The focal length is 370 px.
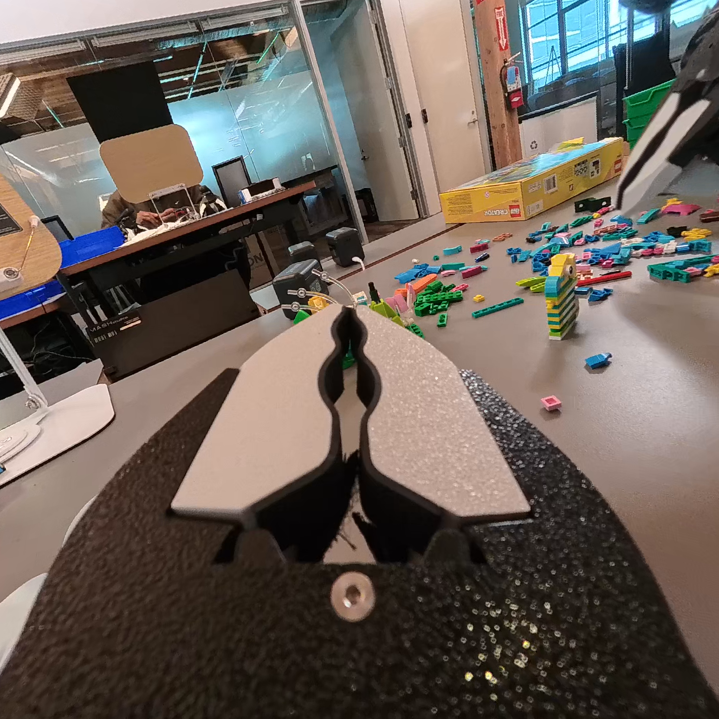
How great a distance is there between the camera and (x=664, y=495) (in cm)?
16.3

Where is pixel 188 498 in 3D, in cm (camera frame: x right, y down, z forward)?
(-3.0, 2.4, 6.6)

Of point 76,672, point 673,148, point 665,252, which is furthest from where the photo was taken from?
point 665,252

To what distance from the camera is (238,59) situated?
3.330m

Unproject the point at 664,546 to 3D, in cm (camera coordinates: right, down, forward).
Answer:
(11.3, 6.8, 14.8)

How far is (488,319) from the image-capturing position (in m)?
0.342

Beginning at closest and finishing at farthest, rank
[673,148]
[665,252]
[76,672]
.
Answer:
[76,672], [673,148], [665,252]

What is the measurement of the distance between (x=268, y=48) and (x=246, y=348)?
430.5cm

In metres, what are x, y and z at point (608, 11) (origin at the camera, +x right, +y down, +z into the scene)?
(2.651, -3.723, 3.813)

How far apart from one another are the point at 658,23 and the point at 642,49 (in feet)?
8.563

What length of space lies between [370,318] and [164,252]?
1.811 meters

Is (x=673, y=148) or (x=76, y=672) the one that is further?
(x=673, y=148)

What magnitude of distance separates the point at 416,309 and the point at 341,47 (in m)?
5.395

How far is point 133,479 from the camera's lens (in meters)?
0.069

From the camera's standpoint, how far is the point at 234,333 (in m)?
0.533

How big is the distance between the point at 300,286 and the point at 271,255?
385.4 cm

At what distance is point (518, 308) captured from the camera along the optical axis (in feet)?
1.125

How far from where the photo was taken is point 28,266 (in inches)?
15.81

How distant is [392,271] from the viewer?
0.563 metres

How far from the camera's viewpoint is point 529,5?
424.8 cm

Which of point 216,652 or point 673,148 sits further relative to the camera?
point 673,148

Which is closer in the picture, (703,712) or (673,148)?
(703,712)

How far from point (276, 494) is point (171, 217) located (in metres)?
1.961
